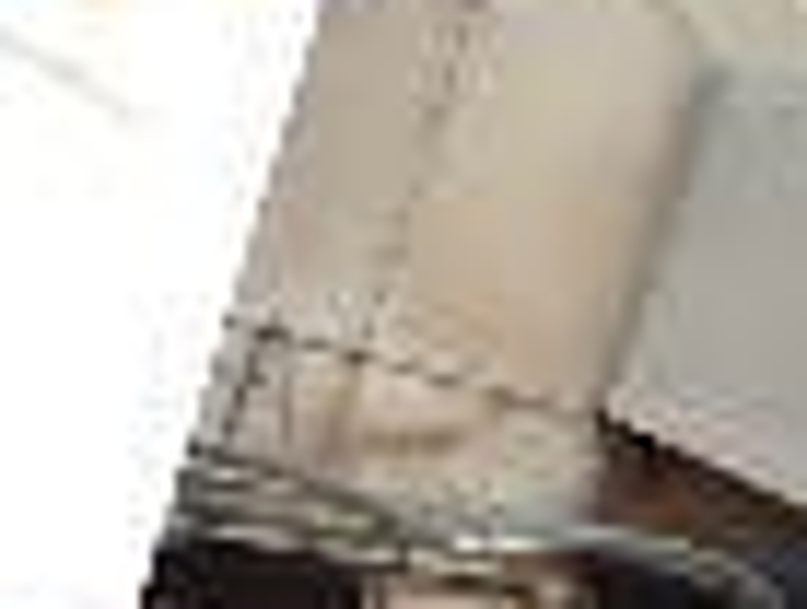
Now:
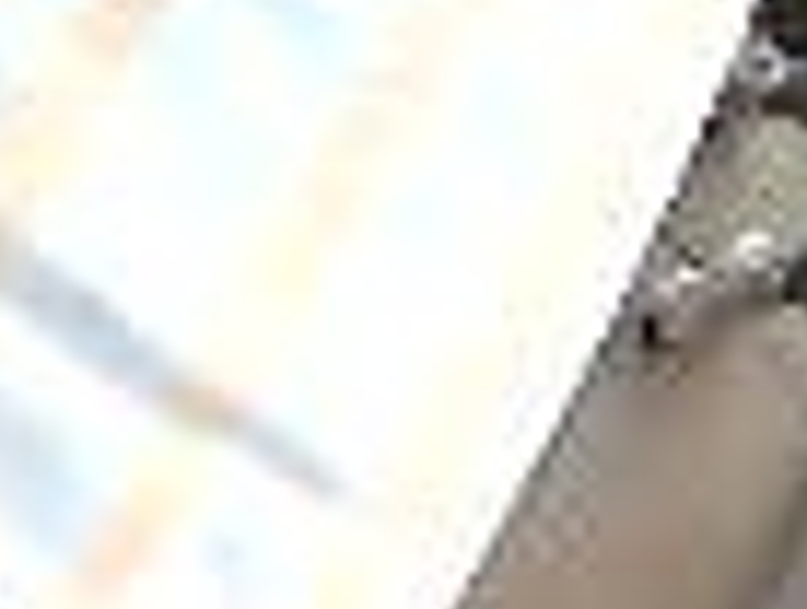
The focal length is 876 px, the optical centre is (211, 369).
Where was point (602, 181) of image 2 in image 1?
out of view
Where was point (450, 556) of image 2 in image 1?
out of view
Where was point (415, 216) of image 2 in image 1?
out of view
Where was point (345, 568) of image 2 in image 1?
out of view
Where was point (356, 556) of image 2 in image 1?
out of view
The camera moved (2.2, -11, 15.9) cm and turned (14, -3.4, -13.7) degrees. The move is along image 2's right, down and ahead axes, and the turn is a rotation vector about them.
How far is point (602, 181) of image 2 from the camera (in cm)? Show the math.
Match in image 1: out of view, so can't triangulate
Depth ≈ 23.5 cm
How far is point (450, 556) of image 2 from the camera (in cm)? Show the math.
Match in image 1: out of view, so can't triangulate
Depth ≈ 23.9 cm
